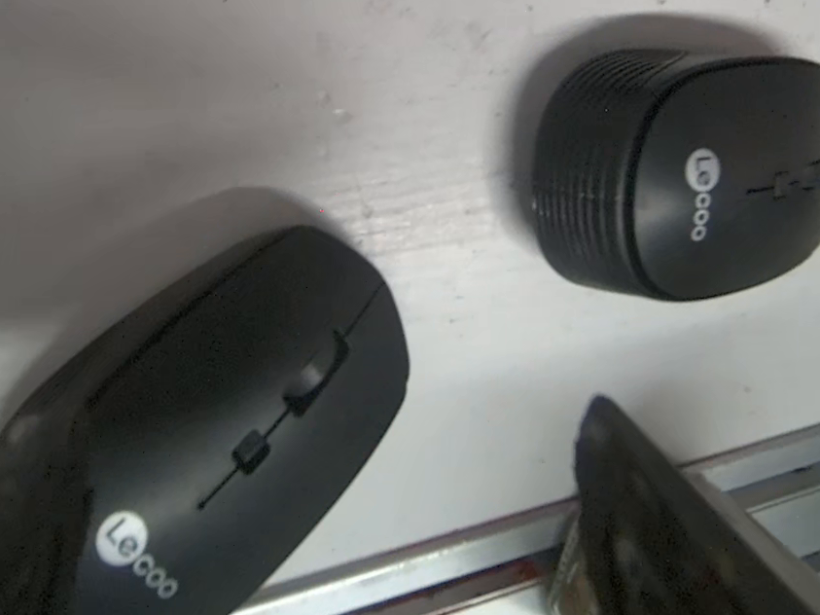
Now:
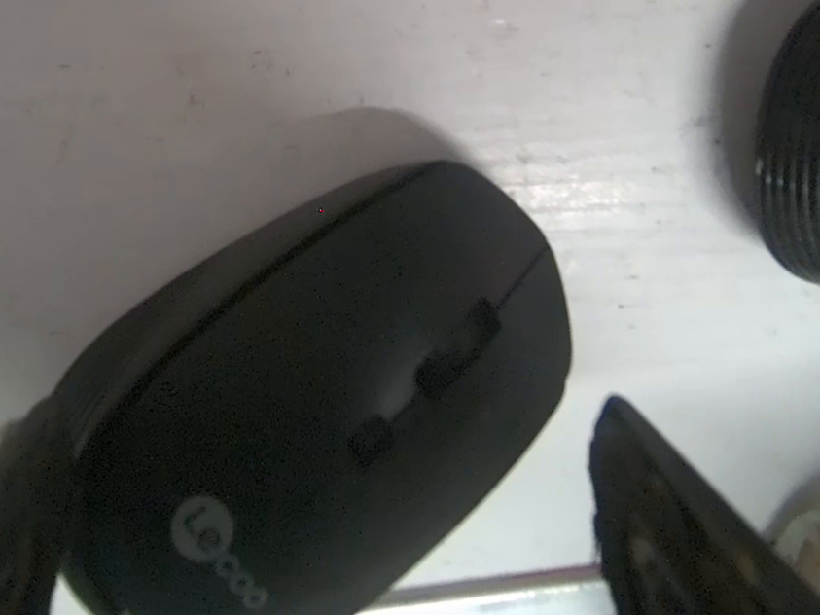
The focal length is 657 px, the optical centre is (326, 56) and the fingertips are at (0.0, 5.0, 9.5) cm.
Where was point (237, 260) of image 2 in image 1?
[144, 319]
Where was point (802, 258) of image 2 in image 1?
[570, 269]
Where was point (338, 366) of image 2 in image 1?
[223, 395]
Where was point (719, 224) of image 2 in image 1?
[519, 248]
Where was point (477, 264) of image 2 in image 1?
[328, 303]
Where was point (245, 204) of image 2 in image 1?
[145, 274]
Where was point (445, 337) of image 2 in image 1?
[306, 362]
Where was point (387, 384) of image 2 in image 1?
[262, 405]
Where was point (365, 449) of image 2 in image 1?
[247, 459]
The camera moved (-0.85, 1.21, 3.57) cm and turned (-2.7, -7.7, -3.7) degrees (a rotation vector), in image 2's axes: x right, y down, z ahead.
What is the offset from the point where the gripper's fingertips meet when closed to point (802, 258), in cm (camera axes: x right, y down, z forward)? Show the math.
In image 1: (570, 269)
Lens distortion: small
Without the rotation = (570, 269) rotated by (2.7, 7.7, 3.7) degrees = (657, 266)
Parallax in x = 657 - 802 = -145 px
Pixels from centre = 657 - 326 = 331 px
Depth = (focal length * move right - pixels from centre * move ahead) / parallax = (657 * (-0.85) - 331 * 3.57) / (-145) = (-558.45 - 1181.67) / (-145) = -1740.12 / (-145) = 12.0 cm
Right of the camera: about 8.7 cm
Down from the camera: about 3.5 cm
From the fingertips = (right, down, depth) - fingertips = (8.7, 3.5, 12.0) - (0.0, 5.0, 9.5) = (8.7, -1.5, 2.5) cm
Between the fingers? no
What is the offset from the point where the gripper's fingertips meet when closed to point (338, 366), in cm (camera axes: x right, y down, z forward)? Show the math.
In image 1: (223, 395)
Lens distortion: small
Without the rotation = (223, 395) rotated by (2.7, 7.7, 3.7) degrees = (294, 348)
Parallax in x = 294 - 338 = -44 px
Pixels from centre = 294 - 326 = -32 px
Depth = (focal length * move right - pixels from centre * move ahead) / parallax = (657 * (-0.85) - (-32) * 3.57) / (-44) = (-558.45 - (-114.24)) / (-44) = -444.21 / (-44) = 10.1 cm
Right of the camera: about 0.2 cm
Down from the camera: about 4.5 cm
From the fingertips = (right, down, depth) - fingertips = (0.2, 4.5, 10.1) - (0.0, 5.0, 9.5) = (0.2, -0.5, 0.6) cm
Between the fingers? maybe
